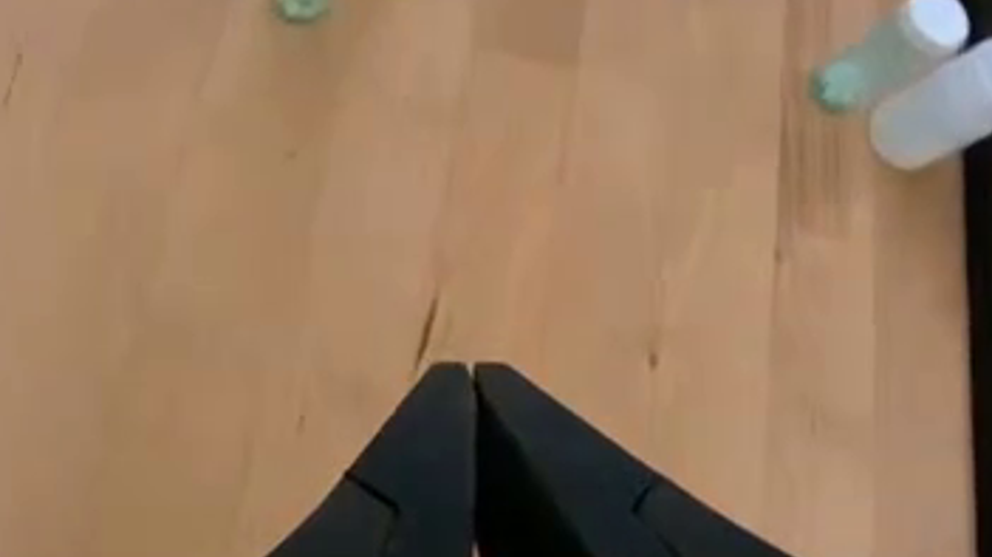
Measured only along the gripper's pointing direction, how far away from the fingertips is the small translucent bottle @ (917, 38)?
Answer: 261 mm.
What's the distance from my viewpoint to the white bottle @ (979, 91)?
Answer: 350 mm.
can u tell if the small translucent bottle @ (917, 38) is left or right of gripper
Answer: Right.
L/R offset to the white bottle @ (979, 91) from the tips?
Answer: Right 220 mm.
